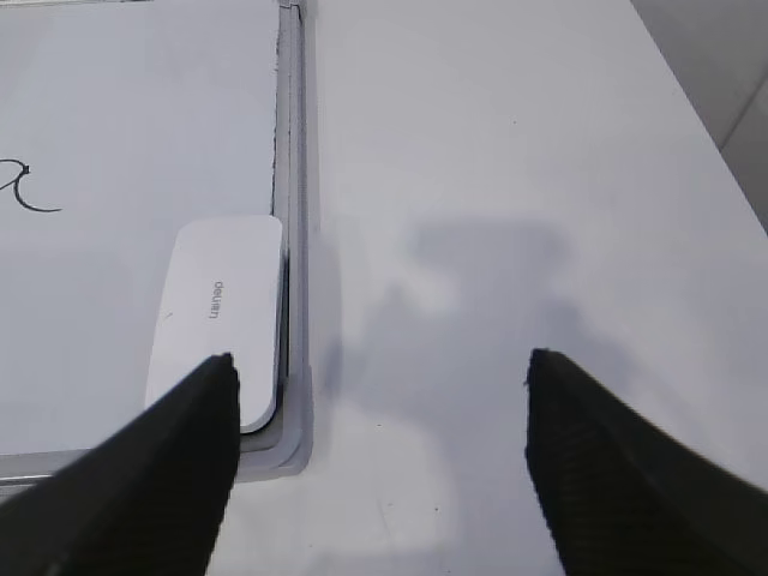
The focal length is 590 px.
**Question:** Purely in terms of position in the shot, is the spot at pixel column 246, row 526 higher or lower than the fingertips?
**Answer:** lower

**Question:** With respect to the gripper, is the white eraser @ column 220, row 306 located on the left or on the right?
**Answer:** left

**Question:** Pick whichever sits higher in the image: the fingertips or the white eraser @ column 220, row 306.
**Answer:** the white eraser @ column 220, row 306

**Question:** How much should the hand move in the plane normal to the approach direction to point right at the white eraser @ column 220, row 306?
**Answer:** left: 3.1 in, then down: 2.8 in

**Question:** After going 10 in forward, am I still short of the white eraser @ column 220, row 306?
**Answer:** no

